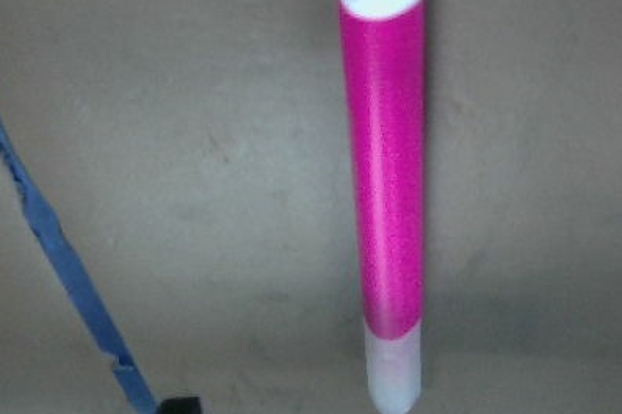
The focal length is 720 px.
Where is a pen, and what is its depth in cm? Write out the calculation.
Position in the image: (387, 214)
Edge pixels: (355, 189), (423, 185)
Apparent size = √((423 - 355)² + (189 - 185)²) = 68 px
Actual size ≈ 1.5 cm
Distance = focal length × actual size / apparent size = 720 × 1.5 / 68 = 15.9 cm
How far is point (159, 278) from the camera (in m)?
0.203
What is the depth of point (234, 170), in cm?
17.4
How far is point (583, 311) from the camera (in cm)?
18.9
